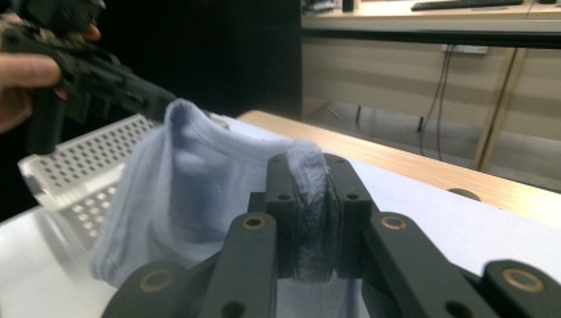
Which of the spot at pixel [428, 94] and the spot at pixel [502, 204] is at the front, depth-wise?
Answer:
spot at pixel [502, 204]
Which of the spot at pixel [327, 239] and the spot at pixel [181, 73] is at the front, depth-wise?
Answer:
spot at pixel [327, 239]
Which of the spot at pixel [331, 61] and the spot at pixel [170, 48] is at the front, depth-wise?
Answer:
spot at pixel [170, 48]
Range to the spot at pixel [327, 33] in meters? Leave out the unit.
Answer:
1.20
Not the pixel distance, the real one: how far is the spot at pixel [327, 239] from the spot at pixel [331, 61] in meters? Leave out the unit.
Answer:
1.70
